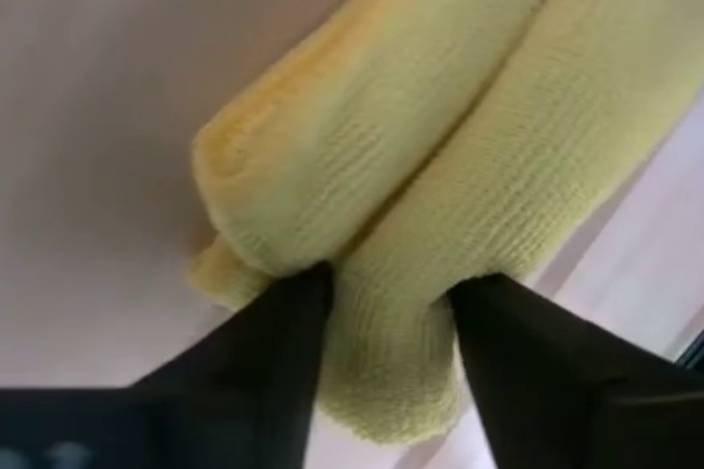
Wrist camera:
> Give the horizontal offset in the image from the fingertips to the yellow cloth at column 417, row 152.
From here, 5 millimeters right.
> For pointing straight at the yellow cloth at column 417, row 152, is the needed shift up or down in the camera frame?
Nudge it up.
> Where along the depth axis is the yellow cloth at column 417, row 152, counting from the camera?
It's roughly 92 millimeters from the lens.
